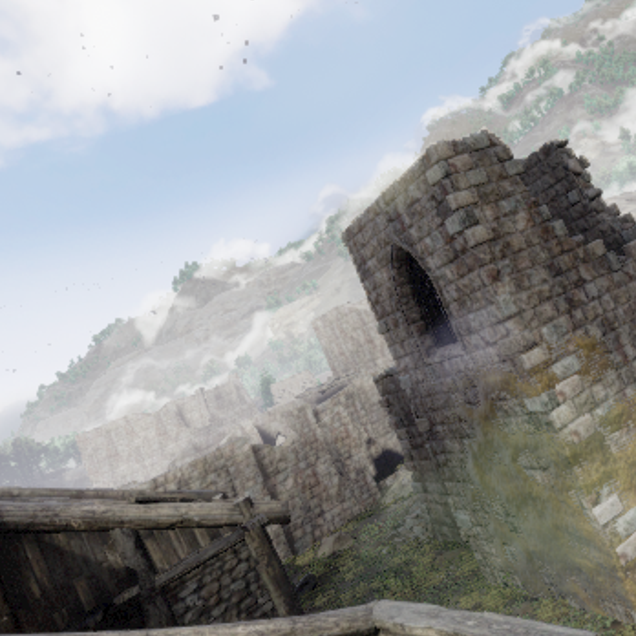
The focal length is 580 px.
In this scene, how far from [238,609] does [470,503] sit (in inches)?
245

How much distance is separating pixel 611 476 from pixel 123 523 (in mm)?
10455

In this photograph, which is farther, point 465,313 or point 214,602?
point 214,602

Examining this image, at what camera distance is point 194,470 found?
30061 mm

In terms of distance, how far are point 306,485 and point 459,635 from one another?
81.9 feet

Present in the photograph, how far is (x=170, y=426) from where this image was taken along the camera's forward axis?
8024 cm

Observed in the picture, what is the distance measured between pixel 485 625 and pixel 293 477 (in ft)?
82.2

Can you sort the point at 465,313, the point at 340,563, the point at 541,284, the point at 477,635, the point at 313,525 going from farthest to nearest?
the point at 313,525 → the point at 340,563 → the point at 465,313 → the point at 541,284 → the point at 477,635

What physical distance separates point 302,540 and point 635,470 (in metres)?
21.7

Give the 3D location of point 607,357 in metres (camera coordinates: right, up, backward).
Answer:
(6.54, -0.90, -12.38)

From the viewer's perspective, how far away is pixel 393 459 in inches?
1520

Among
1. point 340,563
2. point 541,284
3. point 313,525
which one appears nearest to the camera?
point 541,284

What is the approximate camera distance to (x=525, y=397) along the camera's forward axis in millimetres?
12187

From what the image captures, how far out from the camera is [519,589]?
1506 cm

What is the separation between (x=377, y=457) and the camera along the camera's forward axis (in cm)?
3864

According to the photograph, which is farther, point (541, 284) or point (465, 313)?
point (465, 313)

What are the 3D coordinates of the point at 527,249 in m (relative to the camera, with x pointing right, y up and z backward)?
(4.70, 1.52, -12.35)

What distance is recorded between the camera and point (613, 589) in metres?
11.8

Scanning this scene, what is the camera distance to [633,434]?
1219 cm

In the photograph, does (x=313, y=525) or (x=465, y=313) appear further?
(x=313, y=525)

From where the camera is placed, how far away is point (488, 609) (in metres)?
15.1

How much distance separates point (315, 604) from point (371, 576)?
2.36 meters

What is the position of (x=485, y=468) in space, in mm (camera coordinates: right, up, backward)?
(4305, -3771, -14711)
